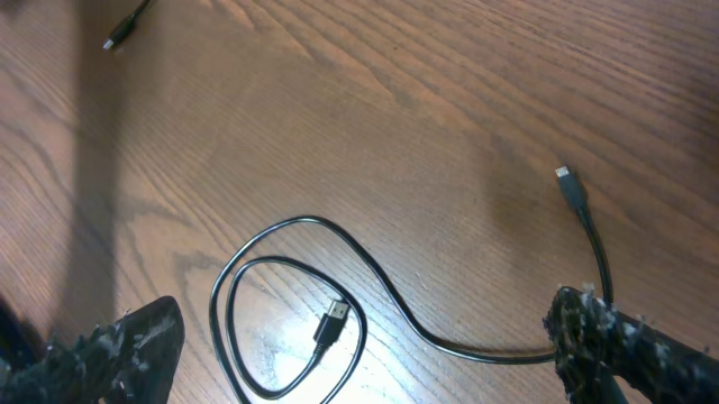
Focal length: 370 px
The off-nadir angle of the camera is 20 deg.
